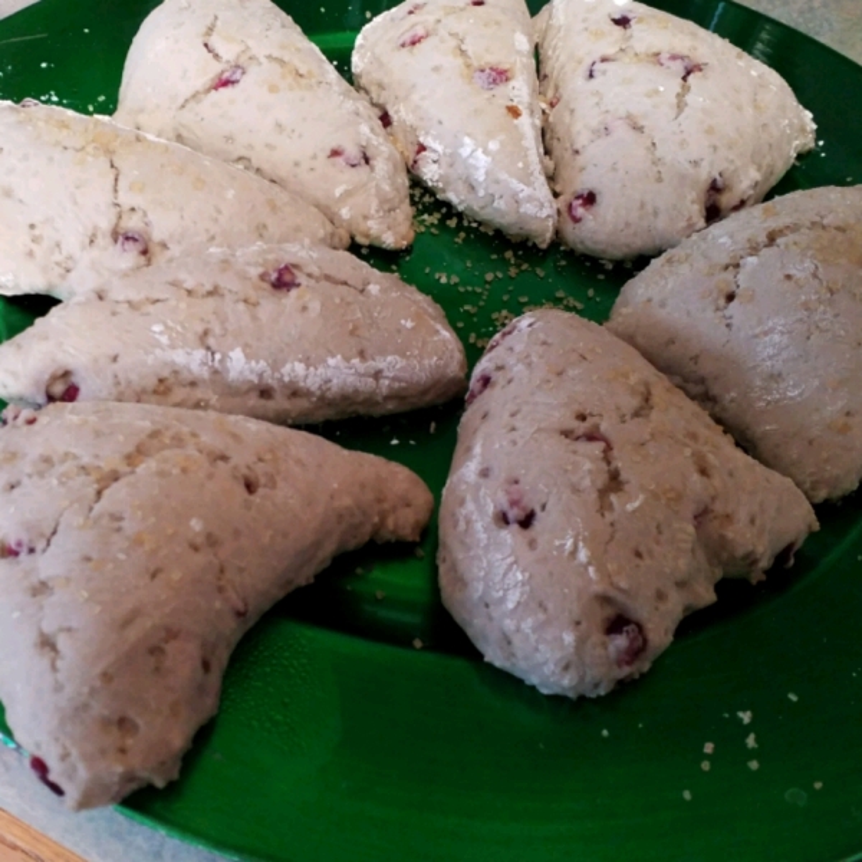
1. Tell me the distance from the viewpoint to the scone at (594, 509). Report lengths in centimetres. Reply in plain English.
Seen from the camera, the scone at (594, 509) lies at a depth of 29.5 cm.
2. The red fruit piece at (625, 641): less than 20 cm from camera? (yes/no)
no
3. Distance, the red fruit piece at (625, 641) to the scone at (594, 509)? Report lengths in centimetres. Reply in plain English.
The 3D distance between the red fruit piece at (625, 641) and the scone at (594, 509) comes to 3.0 cm.
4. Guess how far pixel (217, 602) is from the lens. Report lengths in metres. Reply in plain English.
The camera sees pixel (217, 602) at a depth of 0.284 m.
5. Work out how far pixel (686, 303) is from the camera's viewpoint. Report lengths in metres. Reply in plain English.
The distance between the lens and pixel (686, 303) is 0.351 m.
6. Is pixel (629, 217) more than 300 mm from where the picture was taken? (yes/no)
yes
